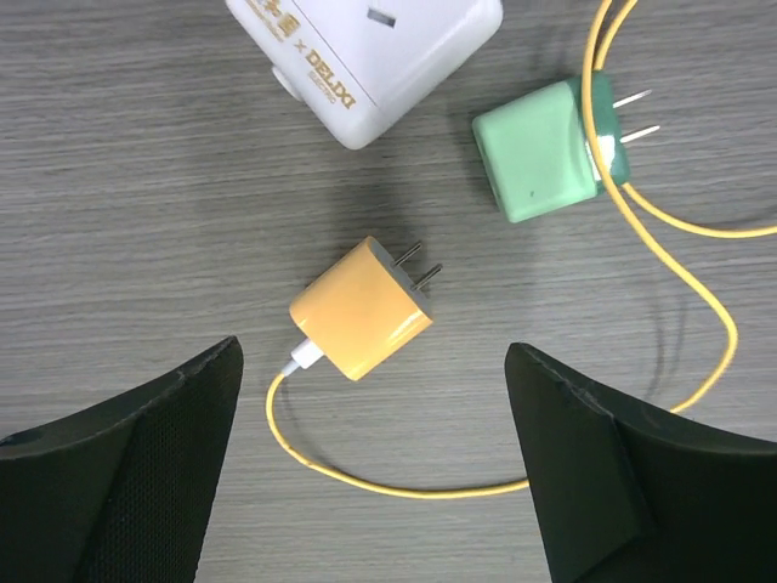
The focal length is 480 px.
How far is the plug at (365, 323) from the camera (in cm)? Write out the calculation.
True span: about 4.1 cm
Edge pixels: (324, 274), (391, 354)
Span in the image = sqrt((391 - 324)^2 + (354 - 274)^2) = 104 px
Depth = focal length * true span / span in the image = 480 * 4.1 / 104 = 18.9 cm
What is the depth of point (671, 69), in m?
0.178
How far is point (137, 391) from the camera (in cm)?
10.2
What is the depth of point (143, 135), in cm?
19.2
